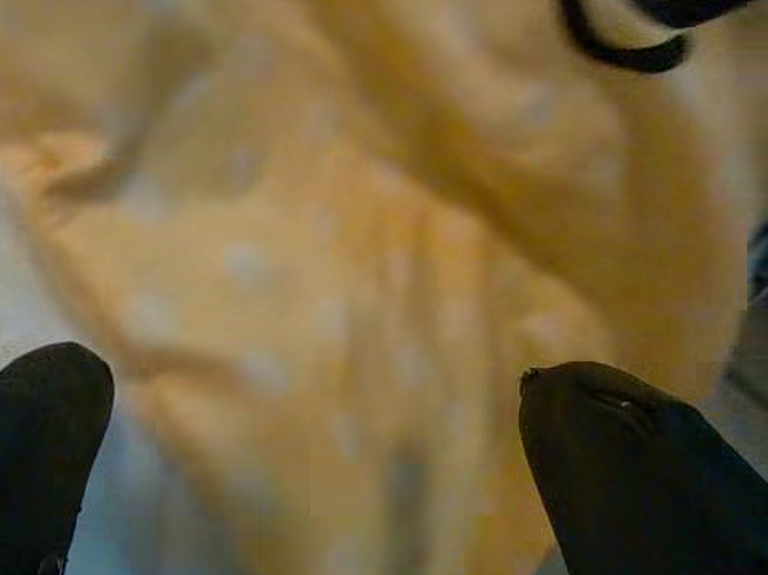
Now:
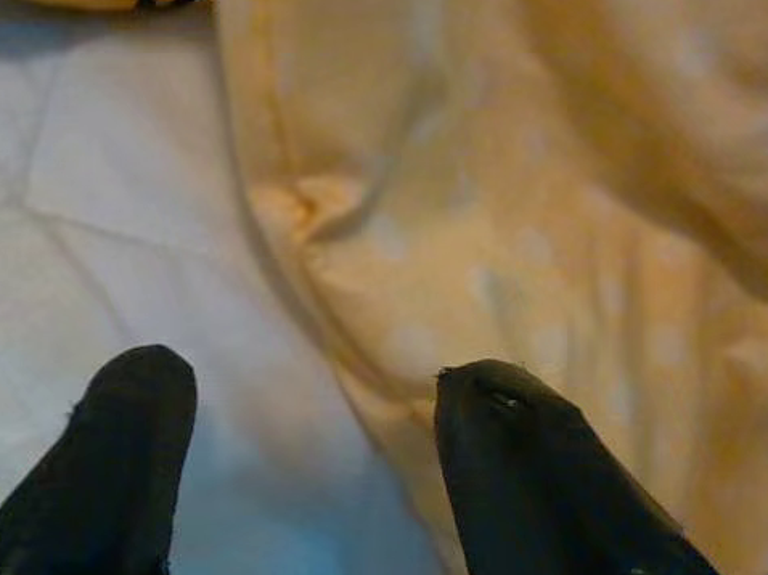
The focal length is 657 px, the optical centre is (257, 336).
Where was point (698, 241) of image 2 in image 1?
[482, 217]
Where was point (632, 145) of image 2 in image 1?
[412, 122]
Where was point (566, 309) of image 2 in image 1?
[360, 285]
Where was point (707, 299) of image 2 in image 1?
[495, 272]
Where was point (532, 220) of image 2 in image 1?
[323, 198]
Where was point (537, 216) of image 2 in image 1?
[329, 193]
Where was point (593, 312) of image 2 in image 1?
[389, 288]
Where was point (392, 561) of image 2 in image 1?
[193, 554]
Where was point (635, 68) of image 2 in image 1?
[404, 44]
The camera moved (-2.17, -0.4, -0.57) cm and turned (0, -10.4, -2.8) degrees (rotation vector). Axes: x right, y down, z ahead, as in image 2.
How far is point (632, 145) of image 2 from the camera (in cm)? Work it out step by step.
Same point in image 1: (412, 122)
Lens distortion: small
With the camera's turn undone = (412, 122) rotated by (0, 10.4, 2.8) degrees = (556, 120)
Disparity in x = 556 - 632 = -76 px
Pixels from centre = 556 - 257 = 299 px
Depth = (focal length * move right - pixels from centre * move ahead) / disparity = (657 * (-2.17) - 299 * (-0.57)) / (-76) = (-1425.69 - (-170.43)) / (-76) = -1255.26 / (-76) = 16.5 cm
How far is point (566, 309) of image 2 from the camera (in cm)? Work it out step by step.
Same point in image 1: (360, 285)
Lens distortion: small
With the camera's turn undone = (360, 285) rotated by (0, 10.4, 2.8) degrees = (490, 291)
Disparity in x = 490 - 566 = -76 px
Pixels from centre = 490 - 257 = 233 px
Depth = (focal length * move right - pixels from centre * move ahead) / disparity = (657 * (-2.17) - 233 * (-0.57)) / (-76) = (-1425.69 - (-132.81)) / (-76) = -1292.88 / (-76) = 17.0 cm
